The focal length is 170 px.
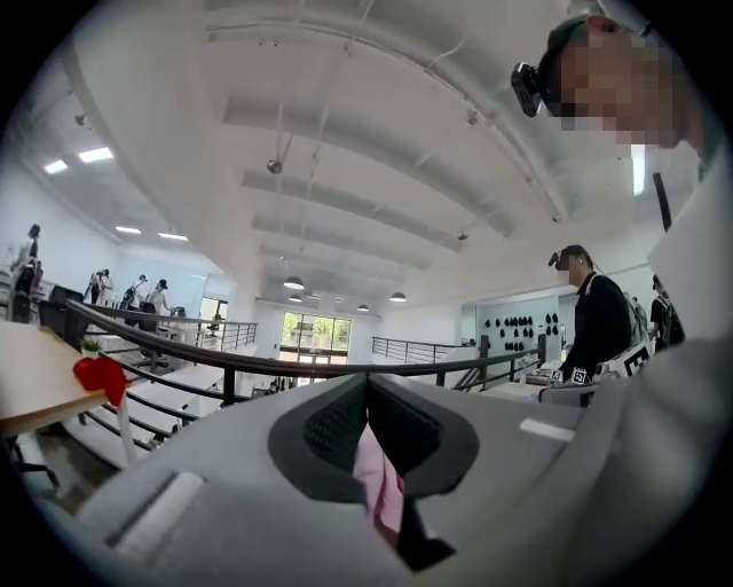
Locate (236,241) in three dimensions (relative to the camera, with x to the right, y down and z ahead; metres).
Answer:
(-3.308, -1.288, 3.751)

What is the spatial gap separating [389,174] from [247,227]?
400.7cm

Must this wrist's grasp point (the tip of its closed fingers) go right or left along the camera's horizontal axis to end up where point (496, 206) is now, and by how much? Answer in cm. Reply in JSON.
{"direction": "right", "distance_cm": 273.3}

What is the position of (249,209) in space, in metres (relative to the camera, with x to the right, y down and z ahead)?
(-3.035, -2.146, 3.768)

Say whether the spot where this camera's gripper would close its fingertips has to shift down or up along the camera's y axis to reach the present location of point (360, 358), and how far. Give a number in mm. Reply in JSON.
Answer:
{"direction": "down", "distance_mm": 2805}

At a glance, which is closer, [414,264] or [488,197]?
[488,197]

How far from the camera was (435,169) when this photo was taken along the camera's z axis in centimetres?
244.2

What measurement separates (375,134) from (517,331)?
6282mm

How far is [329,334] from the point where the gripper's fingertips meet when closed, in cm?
733.8

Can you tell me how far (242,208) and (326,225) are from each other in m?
2.230

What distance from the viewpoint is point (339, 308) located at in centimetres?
722.4

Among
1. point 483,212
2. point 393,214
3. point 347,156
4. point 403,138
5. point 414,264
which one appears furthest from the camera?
point 414,264

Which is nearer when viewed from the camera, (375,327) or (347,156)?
(347,156)

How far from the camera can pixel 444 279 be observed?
5462 mm

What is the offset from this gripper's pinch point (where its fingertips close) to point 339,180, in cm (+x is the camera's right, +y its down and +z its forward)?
(-51.9, -222.1, 291.7)

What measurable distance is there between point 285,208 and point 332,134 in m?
2.403

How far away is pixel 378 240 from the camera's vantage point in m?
5.080

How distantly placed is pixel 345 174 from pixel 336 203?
761mm

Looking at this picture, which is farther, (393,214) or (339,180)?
(393,214)

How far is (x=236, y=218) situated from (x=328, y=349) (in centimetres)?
564.8

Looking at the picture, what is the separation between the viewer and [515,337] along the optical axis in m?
4.369

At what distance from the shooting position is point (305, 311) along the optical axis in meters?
6.838

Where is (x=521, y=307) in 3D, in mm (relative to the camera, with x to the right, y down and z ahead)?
(4902, 513, 4365)

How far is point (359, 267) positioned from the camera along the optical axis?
6.596 meters

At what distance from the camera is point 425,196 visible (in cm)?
319.4

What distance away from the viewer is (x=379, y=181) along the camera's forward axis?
298.5 cm

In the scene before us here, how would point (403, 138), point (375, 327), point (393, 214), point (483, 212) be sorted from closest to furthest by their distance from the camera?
point (403, 138) → point (483, 212) → point (393, 214) → point (375, 327)
